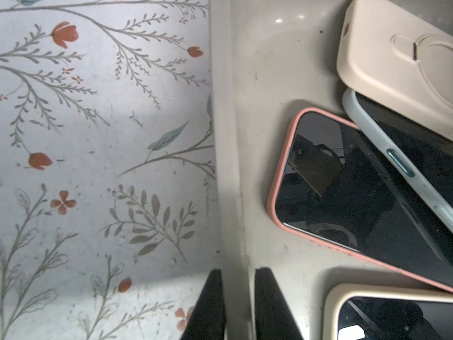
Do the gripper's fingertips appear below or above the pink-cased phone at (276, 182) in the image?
Below.
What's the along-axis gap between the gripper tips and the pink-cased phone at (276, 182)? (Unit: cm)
4.9cm.
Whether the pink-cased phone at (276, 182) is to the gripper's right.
Yep.
